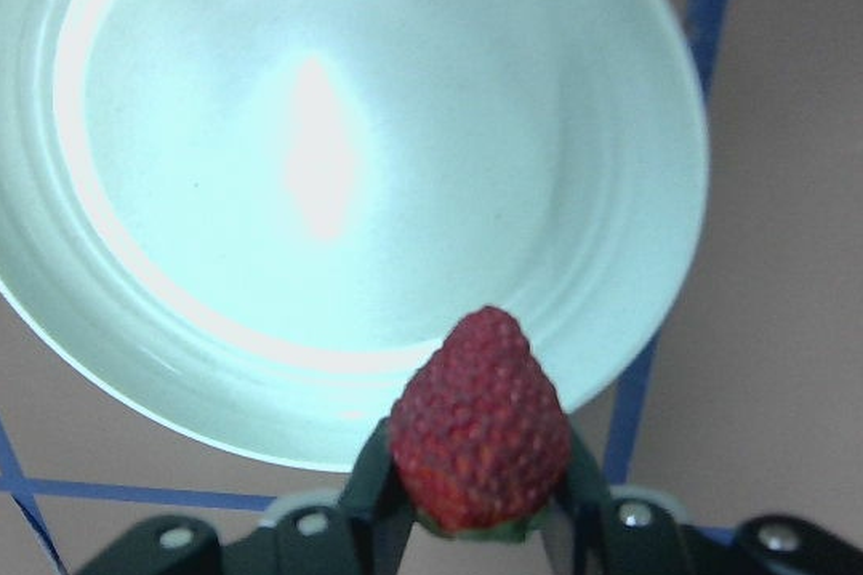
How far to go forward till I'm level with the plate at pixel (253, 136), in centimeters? 6.5 cm
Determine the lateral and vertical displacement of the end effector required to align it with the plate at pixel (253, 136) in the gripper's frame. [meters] 0.059 m to the left and 0.065 m up
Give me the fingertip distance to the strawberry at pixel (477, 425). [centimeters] 2.9 cm
